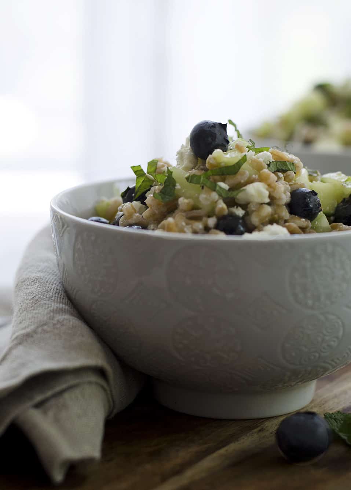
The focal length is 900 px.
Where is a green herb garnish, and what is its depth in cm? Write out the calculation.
Location: (212, 185)
Edge pixels: (187, 176), (236, 195)
Size in pixels = √((236 − 187)² + (195 − 176)²) = 53 px
Actual size ≈ 1.9 cm
Depth = focal length × actual size ÷ size in pixels = 900 × 1.9 ÷ 53 = 32.3 cm
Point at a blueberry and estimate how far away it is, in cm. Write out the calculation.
Location: (303, 437)
Edge pixels: (278, 445), (329, 427)
Size in pixels = √((329 − 278)² + (445 − 427)²) = 54 px
Actual size ≈ 1.9 cm
Depth = focal length × actual size ÷ size in pixels = 900 × 1.9 ÷ 54 = 31.7 cm
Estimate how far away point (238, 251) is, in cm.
29.8
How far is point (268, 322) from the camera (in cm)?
30.8
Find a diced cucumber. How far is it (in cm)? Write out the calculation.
Location: (186, 187)
Edge pixels: (172, 167), (201, 207)
Size in pixels = √((201 − 172)² + (207 − 167)²) = 49 px
Actual size ≈ 1.9 cm
Depth = focal length × actual size ÷ size in pixels = 900 × 1.9 ÷ 49 = 34.9 cm
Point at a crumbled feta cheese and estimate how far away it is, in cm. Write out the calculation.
Location: (267, 232)
Edge pixels: (242, 236), (286, 229)
Size in pixels = √((286 − 242)² + (236 − 229)²) = 45 px
Actual size ≈ 1.5 cm
Depth = focal length × actual size ÷ size in pixels = 900 × 1.5 ÷ 45 = 30.0 cm
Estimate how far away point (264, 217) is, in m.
0.329
